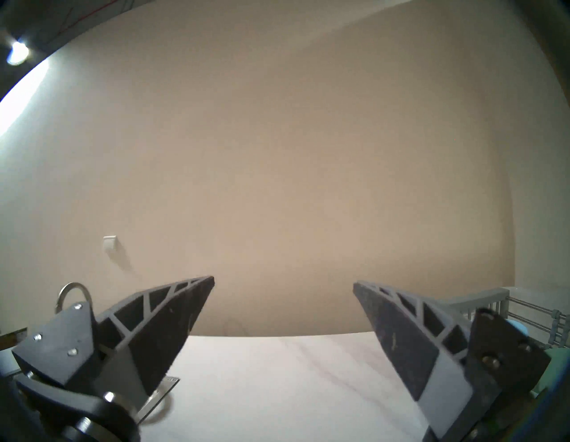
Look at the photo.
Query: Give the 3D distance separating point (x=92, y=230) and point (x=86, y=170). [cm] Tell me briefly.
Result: About 34.3 centimeters, straight-line.
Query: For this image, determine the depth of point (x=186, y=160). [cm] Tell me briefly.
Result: Somewhere near 102.4 centimeters.
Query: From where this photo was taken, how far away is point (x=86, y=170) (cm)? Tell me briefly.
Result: Around 104.6 centimeters.
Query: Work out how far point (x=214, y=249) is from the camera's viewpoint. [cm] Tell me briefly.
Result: Estimated at 101.2 centimeters.
